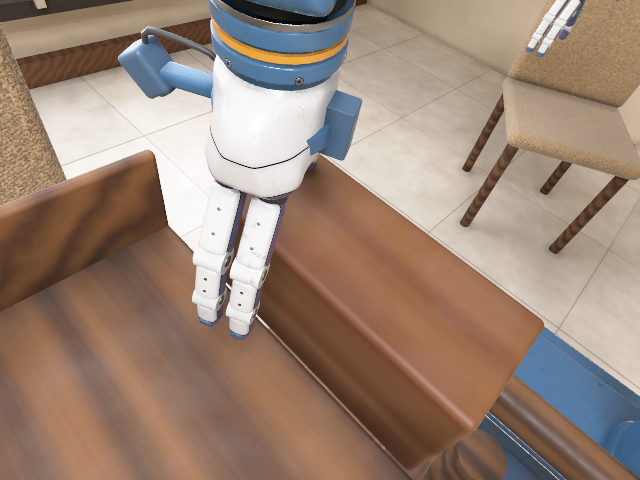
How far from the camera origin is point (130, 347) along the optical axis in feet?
0.879

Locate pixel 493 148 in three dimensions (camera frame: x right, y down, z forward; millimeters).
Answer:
(949, -500, 2219)

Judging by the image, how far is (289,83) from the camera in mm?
166

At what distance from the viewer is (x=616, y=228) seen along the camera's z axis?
1937mm

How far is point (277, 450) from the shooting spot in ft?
0.794

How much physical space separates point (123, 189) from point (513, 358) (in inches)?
11.28

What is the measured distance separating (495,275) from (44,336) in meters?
1.625

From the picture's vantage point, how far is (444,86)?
259.5 cm

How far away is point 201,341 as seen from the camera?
27.8cm

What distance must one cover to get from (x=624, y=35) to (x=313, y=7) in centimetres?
185.2

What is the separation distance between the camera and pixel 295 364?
0.278 m

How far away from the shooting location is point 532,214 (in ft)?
6.259

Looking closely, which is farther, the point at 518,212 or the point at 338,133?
the point at 518,212

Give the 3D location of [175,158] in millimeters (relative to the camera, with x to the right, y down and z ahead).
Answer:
(-634, -357, 1779)

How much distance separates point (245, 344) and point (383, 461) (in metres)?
0.115

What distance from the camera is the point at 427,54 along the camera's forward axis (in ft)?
9.398

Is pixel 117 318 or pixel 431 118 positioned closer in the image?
pixel 117 318

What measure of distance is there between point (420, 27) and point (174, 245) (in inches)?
130.78

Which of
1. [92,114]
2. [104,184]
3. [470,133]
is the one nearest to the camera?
[104,184]

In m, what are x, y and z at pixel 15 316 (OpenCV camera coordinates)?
(-0.202, 0.051, 0.269)

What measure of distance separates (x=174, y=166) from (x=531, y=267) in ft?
5.138

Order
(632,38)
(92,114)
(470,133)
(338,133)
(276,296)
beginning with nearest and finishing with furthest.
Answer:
(338,133) → (276,296) → (632,38) → (92,114) → (470,133)

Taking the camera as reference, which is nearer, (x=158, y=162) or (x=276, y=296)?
(x=276, y=296)
